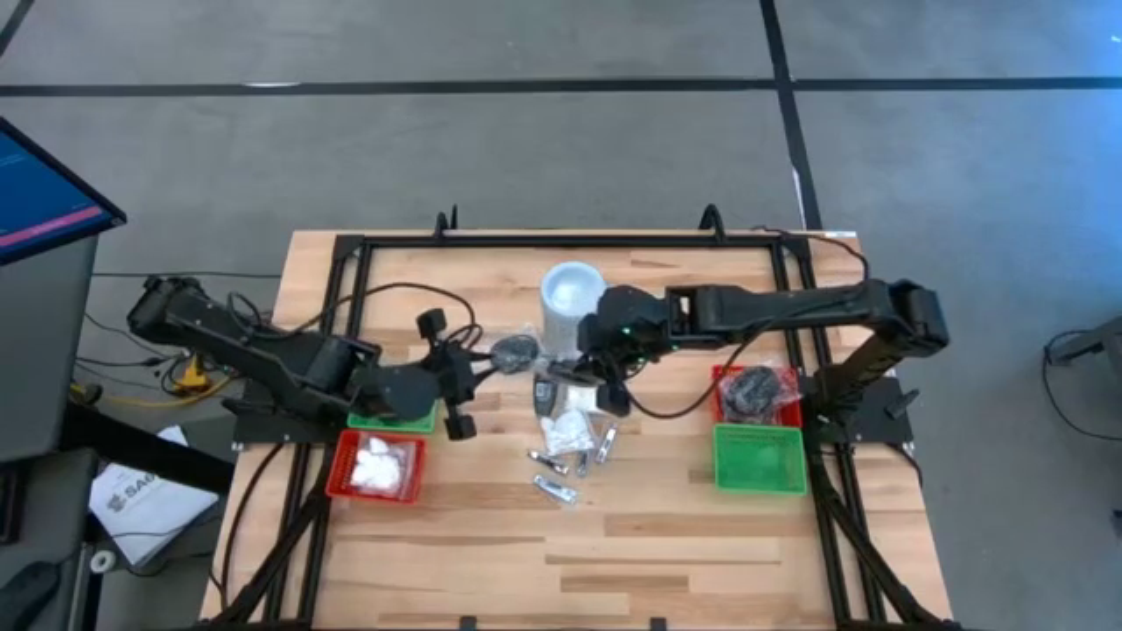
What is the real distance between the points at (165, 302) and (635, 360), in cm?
61.5
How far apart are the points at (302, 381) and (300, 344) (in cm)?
4.7
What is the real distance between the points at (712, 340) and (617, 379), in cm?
16.1
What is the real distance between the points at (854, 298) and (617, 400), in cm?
31.8
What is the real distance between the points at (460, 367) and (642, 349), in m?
0.244
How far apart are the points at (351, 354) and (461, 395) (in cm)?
15.8
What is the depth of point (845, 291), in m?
0.655
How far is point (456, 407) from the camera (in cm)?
76.7
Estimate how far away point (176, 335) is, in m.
0.687
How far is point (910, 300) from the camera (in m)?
0.680
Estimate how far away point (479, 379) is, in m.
0.787
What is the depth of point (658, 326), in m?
0.703
